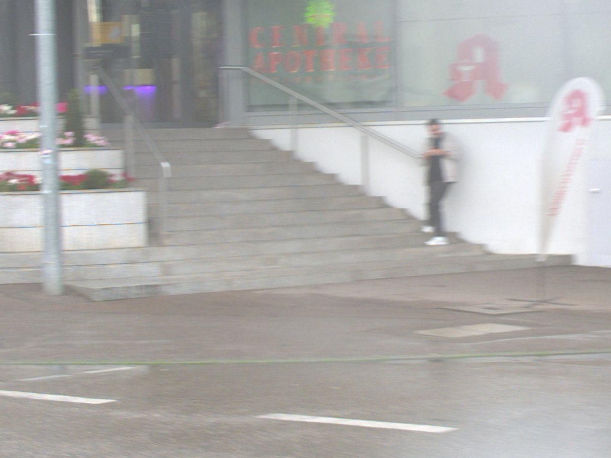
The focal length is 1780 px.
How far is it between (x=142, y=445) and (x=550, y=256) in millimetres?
14342

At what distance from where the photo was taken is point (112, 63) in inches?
1119

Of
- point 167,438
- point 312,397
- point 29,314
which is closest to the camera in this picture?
point 167,438

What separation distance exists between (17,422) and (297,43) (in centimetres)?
1451

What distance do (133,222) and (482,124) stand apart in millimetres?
5342

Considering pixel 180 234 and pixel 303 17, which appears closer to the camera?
pixel 180 234

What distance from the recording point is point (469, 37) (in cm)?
2494

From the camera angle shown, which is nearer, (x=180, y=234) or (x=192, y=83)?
(x=180, y=234)

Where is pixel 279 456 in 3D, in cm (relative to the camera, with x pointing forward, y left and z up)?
(1062, 16, -135)

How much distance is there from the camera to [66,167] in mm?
20925

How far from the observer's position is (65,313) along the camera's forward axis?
65.5 feet

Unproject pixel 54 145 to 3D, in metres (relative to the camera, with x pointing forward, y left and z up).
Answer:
(23.54, 3.32, 1.10)

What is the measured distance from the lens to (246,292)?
21.7 meters

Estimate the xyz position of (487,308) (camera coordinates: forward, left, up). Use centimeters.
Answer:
(2050, -210, -91)

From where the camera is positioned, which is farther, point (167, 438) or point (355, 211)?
point (355, 211)

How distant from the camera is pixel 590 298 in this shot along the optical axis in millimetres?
21358

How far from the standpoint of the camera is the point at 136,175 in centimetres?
2332

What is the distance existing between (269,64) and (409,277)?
189 inches

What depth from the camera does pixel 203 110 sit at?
28.9 meters

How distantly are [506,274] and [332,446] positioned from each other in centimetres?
1294

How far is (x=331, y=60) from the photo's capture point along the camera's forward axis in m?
25.8

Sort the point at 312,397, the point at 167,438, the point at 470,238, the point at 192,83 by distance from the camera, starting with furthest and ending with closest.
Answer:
the point at 192,83 > the point at 470,238 > the point at 312,397 > the point at 167,438

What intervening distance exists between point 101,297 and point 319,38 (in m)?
6.56
